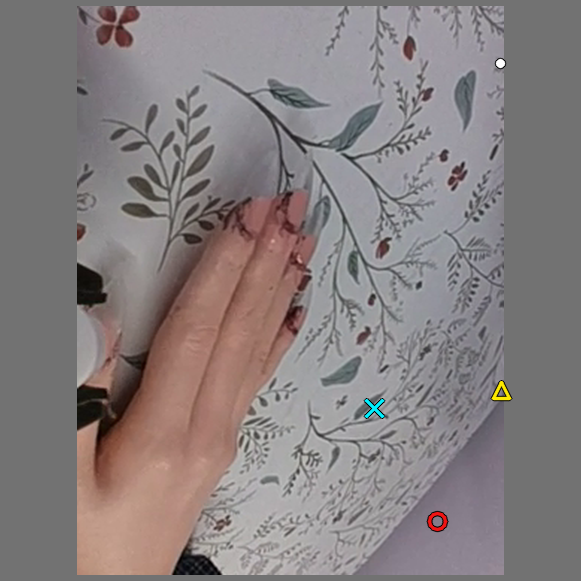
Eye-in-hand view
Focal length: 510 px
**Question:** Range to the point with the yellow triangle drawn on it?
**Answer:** 62.0 cm from the camera.

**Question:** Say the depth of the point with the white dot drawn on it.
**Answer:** Approximately 22.7 cm.

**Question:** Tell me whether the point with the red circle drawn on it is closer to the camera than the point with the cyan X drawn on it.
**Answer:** no

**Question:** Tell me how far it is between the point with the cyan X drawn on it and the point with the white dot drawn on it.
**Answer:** Around 23.5 cm.

